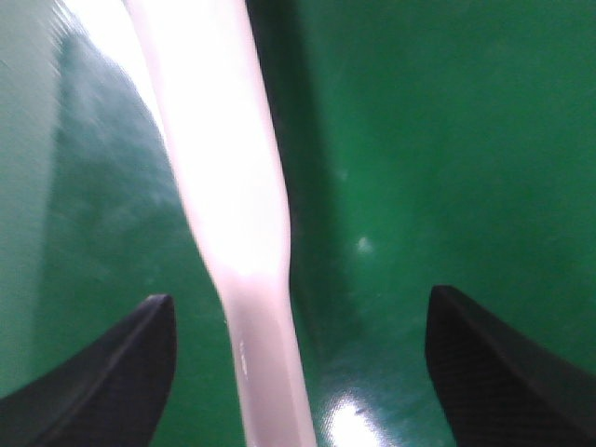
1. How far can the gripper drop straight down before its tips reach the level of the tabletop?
approx. 11.1 centimetres
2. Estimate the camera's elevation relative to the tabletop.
approx. 22.6 centimetres
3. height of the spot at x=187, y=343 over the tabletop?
approx. 0.0 centimetres
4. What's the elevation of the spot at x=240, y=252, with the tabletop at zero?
approx. 4.5 centimetres
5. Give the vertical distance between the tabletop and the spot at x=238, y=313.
approx. 3.9 centimetres
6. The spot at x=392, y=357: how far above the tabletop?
approx. 0.0 centimetres
